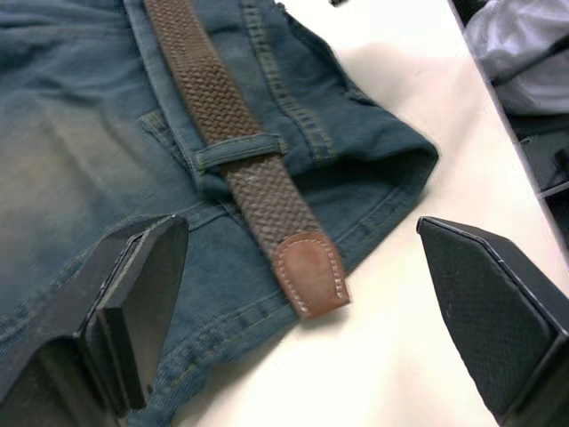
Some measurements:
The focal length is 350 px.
Input: How far from the camera would you say the spot at pixel <204, 136> is? No need to be exact. Reply in plain English.
Output: Around 182mm.
Input: What distance separates the spot at pixel <499, 341> from the camera? No need to be exact. Reply in plain English.
Output: Maybe 67mm.
Input: What is the distance between the camera and the spot at pixel <387, 71>? No need to be exact. Reply in plain English.
Output: Maybe 278mm.
Input: please estimate depth for the spot at pixel <528, 386>
No need to be exact. Reply in plain English.
Output: Its depth is about 61mm.
Input: Give me the range from the camera to the spot at pixel <180, 58>. No need to be exact. Reply in plain English.
Output: About 210mm.
Input: In three-dimensional space, how far apart are the spot at pixel <180, 58> and the spot at pixel <204, 136>? No need to be exact. Reply in plain English.
Output: It comes to 64mm.
Input: Determine the additional camera distance of the spot at pixel <486, 124> over the spot at pixel <435, 158>. No need to be exact. Reply in plain English.
Output: It's 62mm deeper.
